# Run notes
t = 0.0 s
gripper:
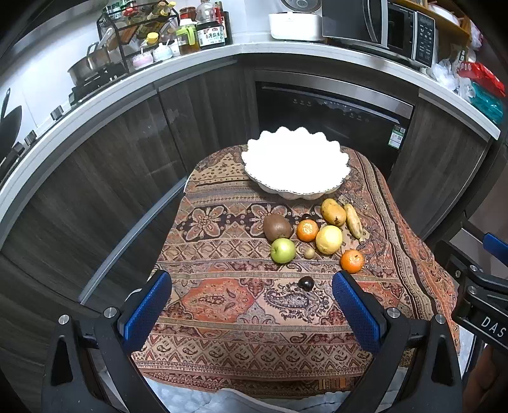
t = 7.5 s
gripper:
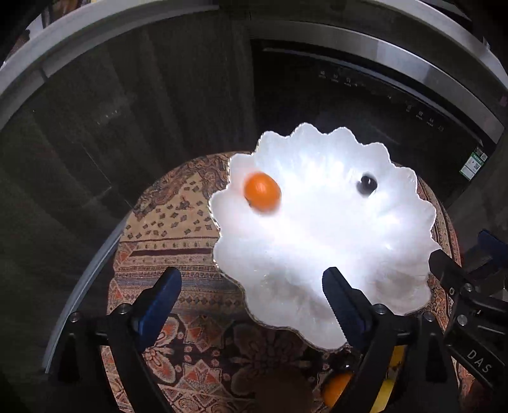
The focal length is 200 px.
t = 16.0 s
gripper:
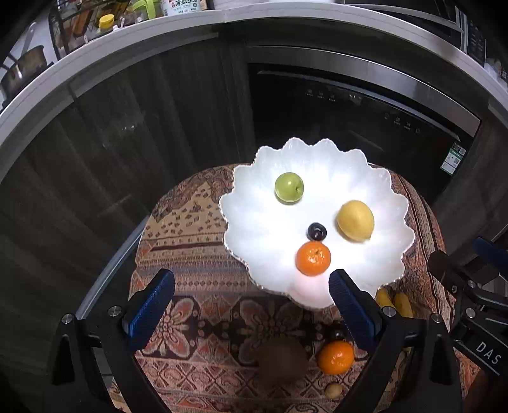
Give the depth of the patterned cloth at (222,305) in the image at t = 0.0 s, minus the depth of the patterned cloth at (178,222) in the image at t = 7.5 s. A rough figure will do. 6 cm
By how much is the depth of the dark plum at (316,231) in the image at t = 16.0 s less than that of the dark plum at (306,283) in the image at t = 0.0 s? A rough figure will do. 6 cm
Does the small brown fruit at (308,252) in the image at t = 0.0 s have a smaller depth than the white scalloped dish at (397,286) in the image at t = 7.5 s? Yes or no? no
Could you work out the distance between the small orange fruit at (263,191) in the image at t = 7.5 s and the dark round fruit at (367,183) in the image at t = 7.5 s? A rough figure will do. 16 cm
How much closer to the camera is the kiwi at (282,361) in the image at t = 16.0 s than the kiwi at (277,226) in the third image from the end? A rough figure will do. 21 cm
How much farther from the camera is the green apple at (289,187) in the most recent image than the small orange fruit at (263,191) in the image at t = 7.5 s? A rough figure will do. 7 cm
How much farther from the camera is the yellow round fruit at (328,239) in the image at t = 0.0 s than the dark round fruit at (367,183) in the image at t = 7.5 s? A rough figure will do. 10 cm
